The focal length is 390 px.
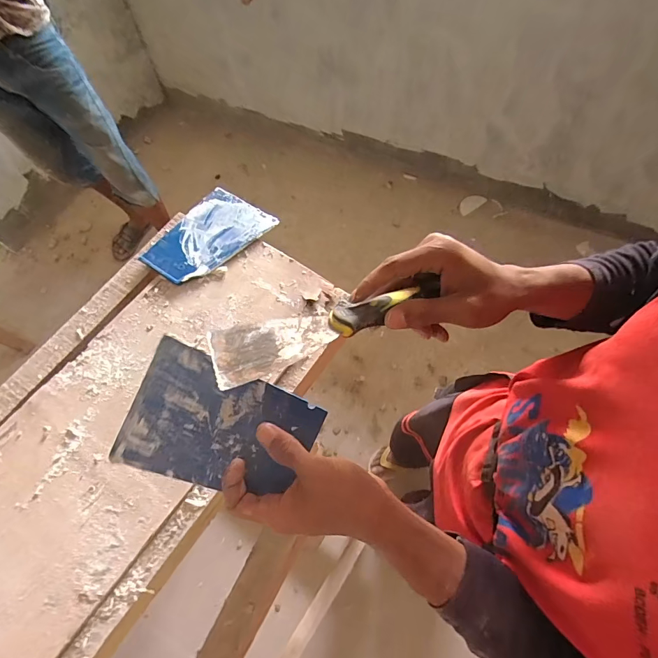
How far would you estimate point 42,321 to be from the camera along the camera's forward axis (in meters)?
1.596

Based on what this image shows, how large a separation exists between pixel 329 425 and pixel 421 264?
1129mm

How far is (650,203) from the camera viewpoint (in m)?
1.510

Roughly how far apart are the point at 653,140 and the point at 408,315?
1574mm

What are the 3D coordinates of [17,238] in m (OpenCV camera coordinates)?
(-1.434, -0.418, 1.770)

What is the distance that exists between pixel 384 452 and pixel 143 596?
1.018 meters

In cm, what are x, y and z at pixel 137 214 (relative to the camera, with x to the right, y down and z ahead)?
(-79.5, -47.6, 160.3)

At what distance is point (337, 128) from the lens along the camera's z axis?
180.7 cm

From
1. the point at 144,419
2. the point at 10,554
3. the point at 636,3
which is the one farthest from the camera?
the point at 636,3

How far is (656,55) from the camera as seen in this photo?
1086mm

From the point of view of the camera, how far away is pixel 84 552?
35.1 cm

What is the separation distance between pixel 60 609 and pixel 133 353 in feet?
0.771

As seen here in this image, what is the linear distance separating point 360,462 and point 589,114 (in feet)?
4.480

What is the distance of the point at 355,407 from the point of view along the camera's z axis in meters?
1.386

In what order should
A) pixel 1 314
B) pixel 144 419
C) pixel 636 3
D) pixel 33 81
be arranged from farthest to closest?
pixel 1 314 > pixel 33 81 > pixel 636 3 > pixel 144 419

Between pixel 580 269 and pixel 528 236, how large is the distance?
1.584m

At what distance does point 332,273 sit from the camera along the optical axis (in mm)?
1655

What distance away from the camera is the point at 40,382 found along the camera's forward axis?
0.429 metres

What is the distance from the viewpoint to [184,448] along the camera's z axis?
309 millimetres

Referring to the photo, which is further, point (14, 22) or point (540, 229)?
point (540, 229)

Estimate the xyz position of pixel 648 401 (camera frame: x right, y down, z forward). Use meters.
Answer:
(0.190, 0.043, 0.234)

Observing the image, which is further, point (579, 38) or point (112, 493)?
point (579, 38)

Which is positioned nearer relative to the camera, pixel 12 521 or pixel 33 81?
pixel 12 521
